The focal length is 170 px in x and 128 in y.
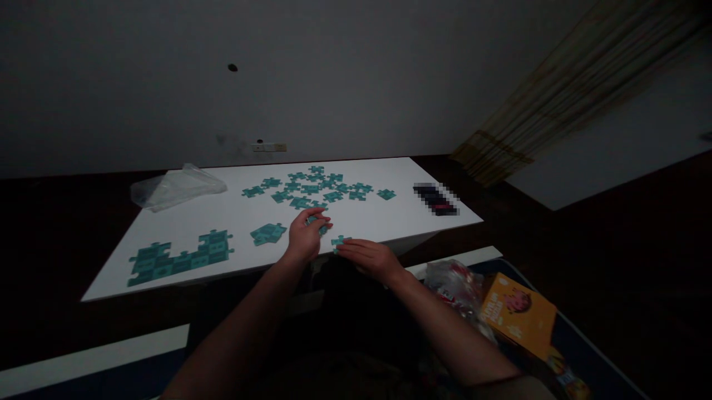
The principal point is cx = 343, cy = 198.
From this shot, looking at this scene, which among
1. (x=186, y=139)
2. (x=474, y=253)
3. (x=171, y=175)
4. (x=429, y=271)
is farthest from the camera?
(x=186, y=139)

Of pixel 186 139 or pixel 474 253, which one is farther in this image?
pixel 186 139

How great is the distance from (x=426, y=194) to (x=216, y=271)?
0.605 meters

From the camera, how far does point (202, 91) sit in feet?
3.700

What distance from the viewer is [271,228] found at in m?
0.415

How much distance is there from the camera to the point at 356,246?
0.378m

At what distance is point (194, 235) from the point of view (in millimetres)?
390

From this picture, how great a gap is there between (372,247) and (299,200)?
0.265 m

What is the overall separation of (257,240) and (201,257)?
4.44 inches

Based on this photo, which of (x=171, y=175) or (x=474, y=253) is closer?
(x=171, y=175)

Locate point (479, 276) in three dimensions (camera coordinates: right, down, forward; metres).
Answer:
(0.504, 0.387, 0.639)

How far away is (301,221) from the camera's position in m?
0.368

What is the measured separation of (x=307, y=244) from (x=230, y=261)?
178 millimetres

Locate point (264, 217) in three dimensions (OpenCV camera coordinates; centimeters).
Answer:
(-20.8, 6.6, 44.4)

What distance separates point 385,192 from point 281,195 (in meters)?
0.324

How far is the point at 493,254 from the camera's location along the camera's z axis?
2.399ft

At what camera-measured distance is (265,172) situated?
57.3cm

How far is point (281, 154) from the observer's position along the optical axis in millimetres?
1442

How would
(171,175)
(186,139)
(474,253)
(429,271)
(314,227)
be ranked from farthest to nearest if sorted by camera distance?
(186,139) → (474,253) → (429,271) → (171,175) → (314,227)

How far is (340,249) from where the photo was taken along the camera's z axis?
389 mm

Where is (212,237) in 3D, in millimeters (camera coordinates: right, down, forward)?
(-303, 119, 392)

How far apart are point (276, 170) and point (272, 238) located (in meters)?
0.322
